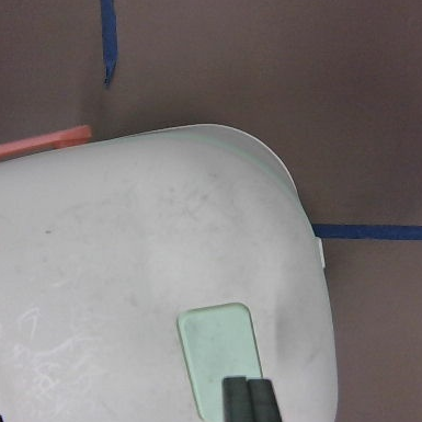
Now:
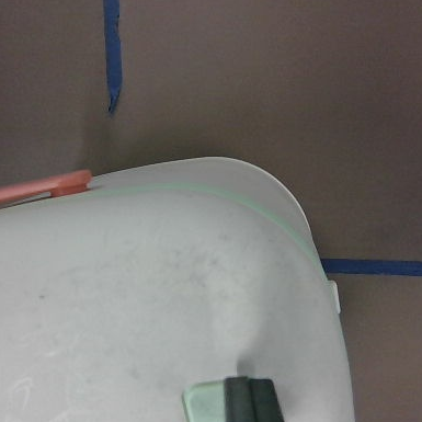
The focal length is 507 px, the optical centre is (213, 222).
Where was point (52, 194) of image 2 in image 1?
[54, 146]
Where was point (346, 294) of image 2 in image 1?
[333, 258]
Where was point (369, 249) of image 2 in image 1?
[354, 214]
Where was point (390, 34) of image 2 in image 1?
[373, 7]
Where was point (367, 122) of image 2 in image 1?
[351, 92]
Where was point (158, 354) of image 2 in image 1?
[154, 283]
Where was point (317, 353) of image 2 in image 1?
[298, 281]
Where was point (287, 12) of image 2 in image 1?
out of view
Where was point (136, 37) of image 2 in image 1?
[131, 12]
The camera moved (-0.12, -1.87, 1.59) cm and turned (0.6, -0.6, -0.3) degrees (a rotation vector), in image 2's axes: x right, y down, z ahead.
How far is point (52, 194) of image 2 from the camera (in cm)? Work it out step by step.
In image 1: (54, 146)
Lens distortion: small
With the camera's turn undone = (54, 146) rotated by (-0.6, 0.6, 0.3) degrees = (60, 151)
Shift in y = 151 - 194 = -43 px
Pixels from centre = 151 - 222 = -71 px
Depth = (focal length × move down - pixels from centre × move ahead) / shift = (507 × (-1.87) - (-71) × 1.59) / (-43) = (-948.09 - (-112.89)) / (-43) = -835.2 / (-43) = 19.4 cm
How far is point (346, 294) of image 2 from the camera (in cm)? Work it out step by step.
In image 1: (333, 258)
Lens distortion: small
With the camera's turn undone = (333, 258) rotated by (-0.6, 0.6, 0.3) degrees = (339, 264)
Shift in y = 264 - 294 = -30 px
Pixels from centre = 264 - 222 = 42 px
Depth = (focal length × move down - pixels from centre × move ahead) / shift = (507 × (-1.87) - 42 × 1.59) / (-30) = (-948.09 - 66.78) / (-30) = -1014.87 / (-30) = 33.8 cm
